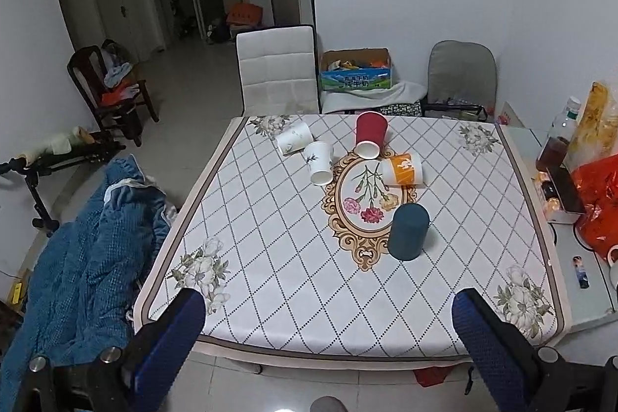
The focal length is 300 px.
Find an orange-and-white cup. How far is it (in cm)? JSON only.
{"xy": [403, 170], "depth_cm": 67.0}
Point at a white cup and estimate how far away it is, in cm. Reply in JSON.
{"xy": [318, 154], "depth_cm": 72.0}
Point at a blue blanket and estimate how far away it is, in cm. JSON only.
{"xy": [82, 288], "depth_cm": 83.3}
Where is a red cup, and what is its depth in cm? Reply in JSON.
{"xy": [372, 125], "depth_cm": 77.9}
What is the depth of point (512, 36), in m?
1.14
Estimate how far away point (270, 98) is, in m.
1.54
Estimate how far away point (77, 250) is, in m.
0.95
